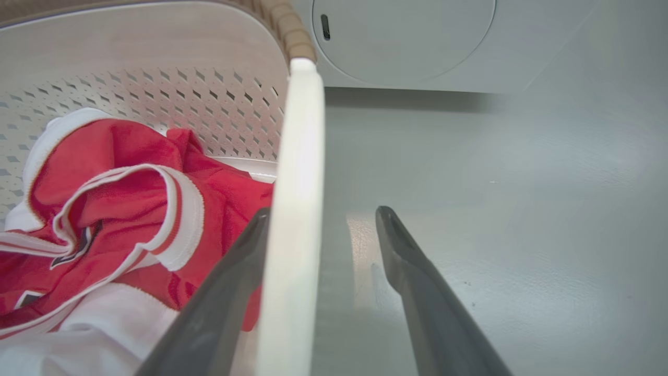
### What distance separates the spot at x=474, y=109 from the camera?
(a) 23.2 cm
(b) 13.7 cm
(a) 23.2 cm

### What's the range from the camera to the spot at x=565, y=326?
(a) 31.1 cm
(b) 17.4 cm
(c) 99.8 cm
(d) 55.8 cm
(b) 17.4 cm

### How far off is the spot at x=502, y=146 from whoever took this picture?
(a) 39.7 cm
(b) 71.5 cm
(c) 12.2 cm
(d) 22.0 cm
(d) 22.0 cm

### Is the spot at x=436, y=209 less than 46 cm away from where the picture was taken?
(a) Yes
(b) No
(a) Yes

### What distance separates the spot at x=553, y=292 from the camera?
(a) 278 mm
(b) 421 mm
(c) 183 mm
(c) 183 mm

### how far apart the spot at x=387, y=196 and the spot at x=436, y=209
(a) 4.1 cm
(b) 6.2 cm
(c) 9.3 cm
(a) 4.1 cm

